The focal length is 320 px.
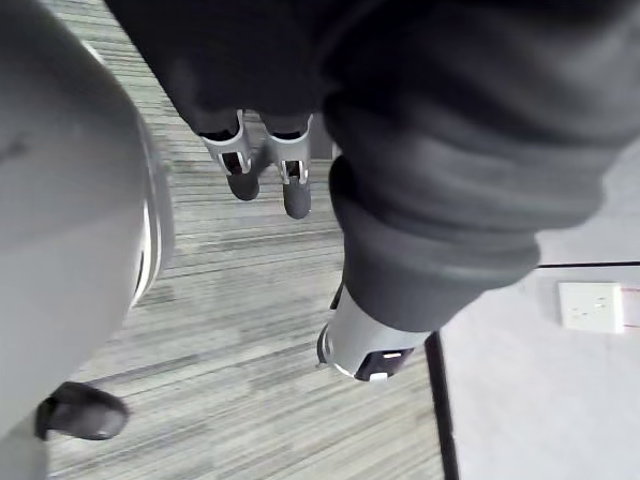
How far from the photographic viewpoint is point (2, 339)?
0.281 feet

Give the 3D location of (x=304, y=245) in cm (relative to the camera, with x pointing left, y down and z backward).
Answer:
(3.1, 1.3, -67.7)

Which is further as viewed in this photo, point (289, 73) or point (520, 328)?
point (520, 328)

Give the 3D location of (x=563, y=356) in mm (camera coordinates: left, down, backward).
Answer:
(-447, 214, -563)

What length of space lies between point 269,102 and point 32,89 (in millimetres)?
60

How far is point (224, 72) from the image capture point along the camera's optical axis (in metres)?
0.083

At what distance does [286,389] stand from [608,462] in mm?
585

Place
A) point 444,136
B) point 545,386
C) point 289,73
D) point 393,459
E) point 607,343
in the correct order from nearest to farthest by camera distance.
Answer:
1. point 444,136
2. point 289,73
3. point 607,343
4. point 545,386
5. point 393,459

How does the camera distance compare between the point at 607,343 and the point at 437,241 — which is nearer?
the point at 437,241

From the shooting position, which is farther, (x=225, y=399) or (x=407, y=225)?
(x=225, y=399)

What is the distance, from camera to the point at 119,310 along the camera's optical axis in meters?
0.127

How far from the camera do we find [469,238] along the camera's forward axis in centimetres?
6.3

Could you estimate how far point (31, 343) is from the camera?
0.093 m

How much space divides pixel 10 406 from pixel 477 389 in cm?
85.2

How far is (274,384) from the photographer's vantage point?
633mm

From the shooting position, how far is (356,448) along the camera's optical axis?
0.716 metres

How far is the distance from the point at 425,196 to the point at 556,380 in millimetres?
729

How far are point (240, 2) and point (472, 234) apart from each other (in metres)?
0.063

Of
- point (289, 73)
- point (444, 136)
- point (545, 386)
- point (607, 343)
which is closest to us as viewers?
point (444, 136)

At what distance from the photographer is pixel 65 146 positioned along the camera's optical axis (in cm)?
9.3

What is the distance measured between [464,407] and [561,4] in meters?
0.929

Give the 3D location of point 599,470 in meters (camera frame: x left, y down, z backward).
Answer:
(-0.493, 0.407, -0.522)

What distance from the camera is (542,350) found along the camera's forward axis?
1.950 ft
